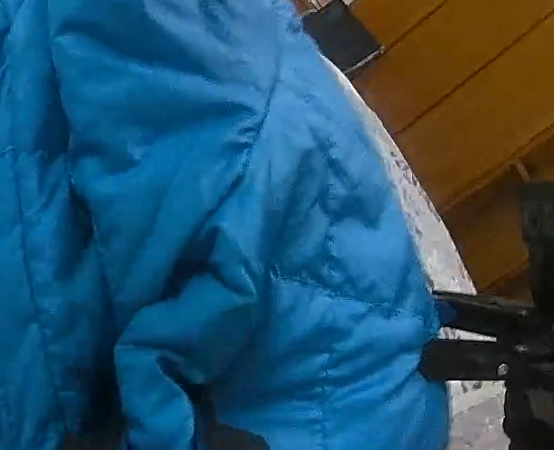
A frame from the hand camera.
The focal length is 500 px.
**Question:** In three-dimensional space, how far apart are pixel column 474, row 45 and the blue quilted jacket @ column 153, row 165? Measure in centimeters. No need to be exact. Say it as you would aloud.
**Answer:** two hundred twenty-three centimetres

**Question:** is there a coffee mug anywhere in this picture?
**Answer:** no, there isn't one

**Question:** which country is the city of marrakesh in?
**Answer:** morocco

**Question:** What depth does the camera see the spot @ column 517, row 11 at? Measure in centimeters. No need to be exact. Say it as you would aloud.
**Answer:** one hundred eighty-eight centimetres

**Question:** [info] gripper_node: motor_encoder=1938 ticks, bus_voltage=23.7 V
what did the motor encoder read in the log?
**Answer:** the motor encoder read 1938 ticks.

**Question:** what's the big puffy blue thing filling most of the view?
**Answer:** it looks like a quilted jacket.

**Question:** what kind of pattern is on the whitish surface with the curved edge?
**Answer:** mottled grey patches

